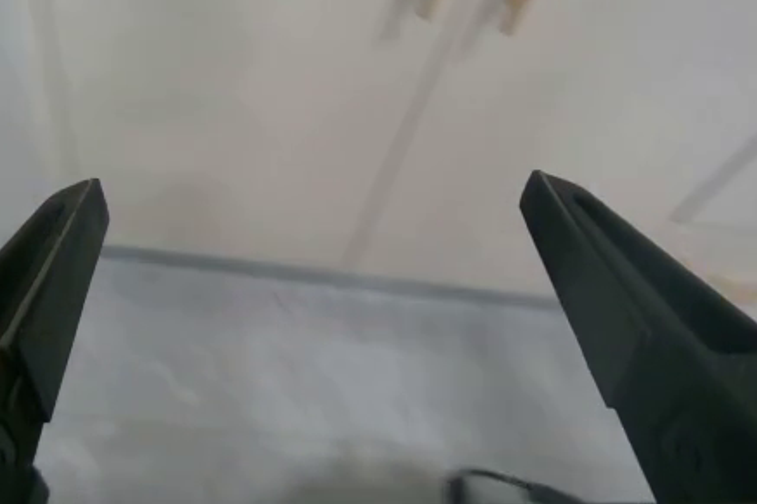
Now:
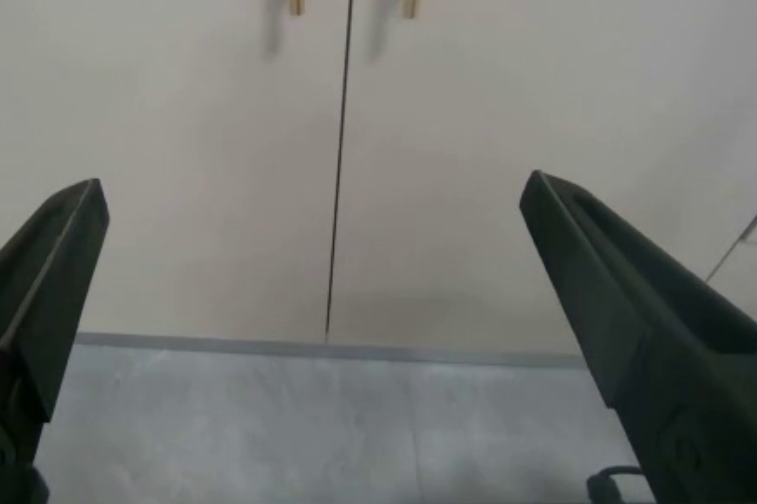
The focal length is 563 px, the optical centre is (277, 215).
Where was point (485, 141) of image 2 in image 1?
[517, 130]
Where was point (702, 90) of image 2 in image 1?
[671, 114]
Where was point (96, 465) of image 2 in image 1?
[142, 361]
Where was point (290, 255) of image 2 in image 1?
[341, 200]
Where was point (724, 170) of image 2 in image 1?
[669, 171]
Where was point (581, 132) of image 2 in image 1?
[584, 133]
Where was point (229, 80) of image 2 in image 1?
[344, 61]
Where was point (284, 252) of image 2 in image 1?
[338, 197]
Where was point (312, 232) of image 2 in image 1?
[365, 184]
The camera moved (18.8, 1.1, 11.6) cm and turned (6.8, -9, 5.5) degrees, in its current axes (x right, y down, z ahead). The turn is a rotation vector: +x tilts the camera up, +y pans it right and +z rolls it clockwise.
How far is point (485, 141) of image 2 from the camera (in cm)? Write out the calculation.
Same point in image 1: (517, 130)
Lens distortion: small
Corrected for the turn = (517, 130) rotated by (-6.8, 9, -5.5) degrees = (619, 165)
Parallax in x = 619 - 485 = 134 px
Pixels from centre = 619 - 277 = 342 px
Depth = (focal length * move right - pixels from centre * move ahead) / parallax = (563 * 18.8 - 342 * 11.6) / 134 = (10584.4 - 3967.2) / 134 = 6617.2 / 134 = 49.4 cm
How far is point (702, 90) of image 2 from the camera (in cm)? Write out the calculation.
Same point in image 1: (671, 114)
Lens distortion: too large to triangulate
Estimated depth ≈ 44.7 cm
